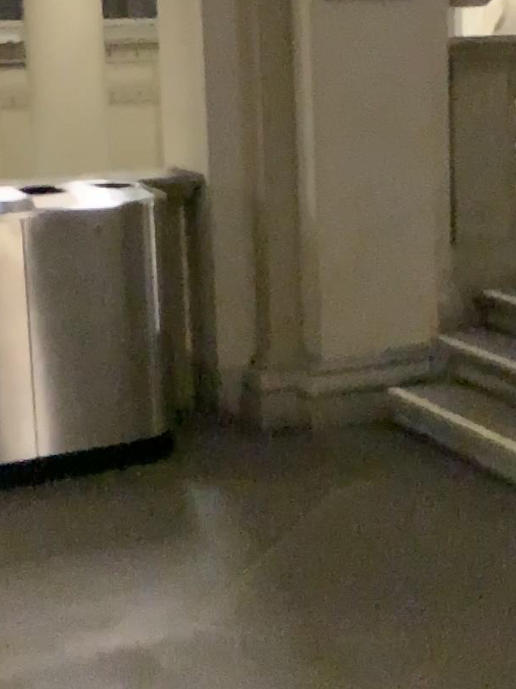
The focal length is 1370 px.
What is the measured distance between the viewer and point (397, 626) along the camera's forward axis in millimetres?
3637

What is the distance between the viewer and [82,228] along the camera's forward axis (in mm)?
4902

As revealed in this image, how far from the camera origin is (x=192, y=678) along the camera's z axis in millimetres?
3409

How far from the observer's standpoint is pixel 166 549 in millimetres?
4260

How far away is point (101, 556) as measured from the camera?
13.9 ft

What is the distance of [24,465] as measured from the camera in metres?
5.00
